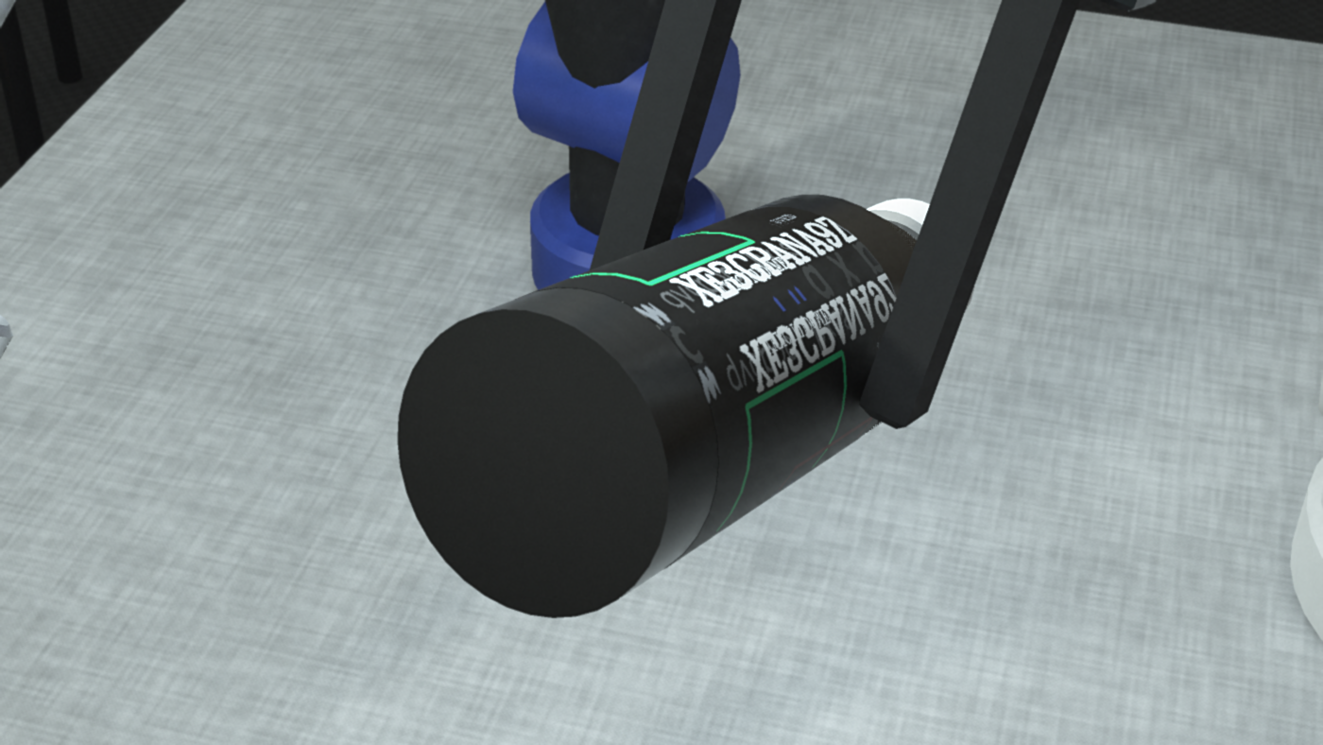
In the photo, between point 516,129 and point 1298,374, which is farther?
point 516,129

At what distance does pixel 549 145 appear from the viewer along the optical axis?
3.004 ft

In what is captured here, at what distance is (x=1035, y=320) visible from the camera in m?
0.813

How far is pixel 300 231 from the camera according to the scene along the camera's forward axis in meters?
0.859

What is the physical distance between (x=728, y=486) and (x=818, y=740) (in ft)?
1.186

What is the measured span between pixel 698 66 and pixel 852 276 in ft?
0.145

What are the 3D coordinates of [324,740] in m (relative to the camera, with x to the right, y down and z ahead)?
(-0.109, 0.119, 0.634)

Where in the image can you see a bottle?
[649,399]

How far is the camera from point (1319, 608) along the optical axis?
2.186 feet

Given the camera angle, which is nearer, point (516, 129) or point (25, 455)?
point (25, 455)

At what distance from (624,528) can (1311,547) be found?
1.488 ft

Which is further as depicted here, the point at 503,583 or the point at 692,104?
the point at 692,104

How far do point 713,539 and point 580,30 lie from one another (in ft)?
0.634

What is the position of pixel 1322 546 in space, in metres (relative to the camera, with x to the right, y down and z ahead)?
(0.223, 0.059, 0.663)

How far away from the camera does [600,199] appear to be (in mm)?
785

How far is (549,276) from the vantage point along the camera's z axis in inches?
31.64

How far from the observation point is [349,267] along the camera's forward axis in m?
0.838

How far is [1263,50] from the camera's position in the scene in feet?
3.255
